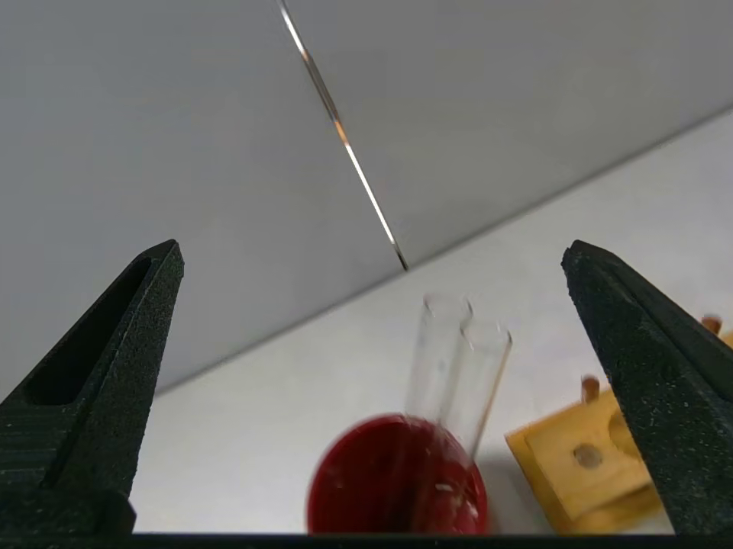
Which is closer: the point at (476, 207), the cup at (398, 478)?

the cup at (398, 478)

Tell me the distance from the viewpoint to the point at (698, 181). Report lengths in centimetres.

36.7cm

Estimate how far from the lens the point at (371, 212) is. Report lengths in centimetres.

35.3cm

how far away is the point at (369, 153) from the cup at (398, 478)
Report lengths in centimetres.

19.7cm

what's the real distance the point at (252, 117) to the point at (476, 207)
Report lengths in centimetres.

18.7cm

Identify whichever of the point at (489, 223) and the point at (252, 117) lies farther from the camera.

the point at (489, 223)

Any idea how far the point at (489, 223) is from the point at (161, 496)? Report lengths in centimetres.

33.0cm

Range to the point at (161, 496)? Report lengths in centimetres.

36.2cm

